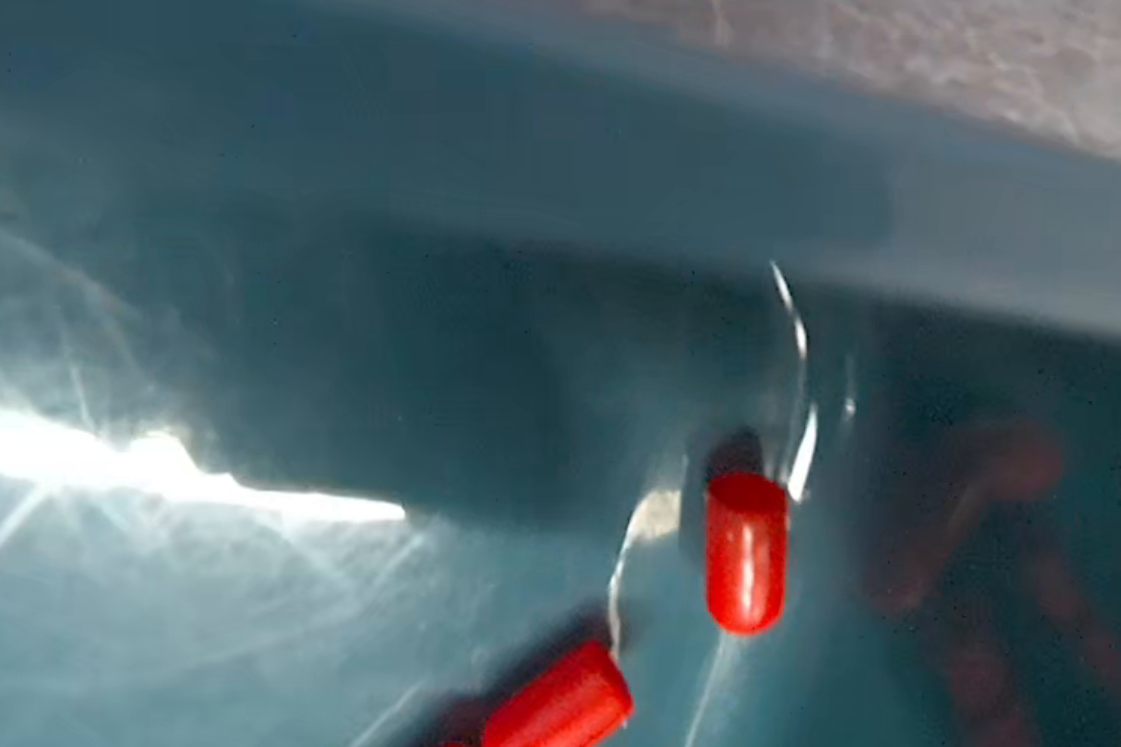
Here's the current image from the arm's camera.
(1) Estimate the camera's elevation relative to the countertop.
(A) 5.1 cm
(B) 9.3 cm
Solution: (B)
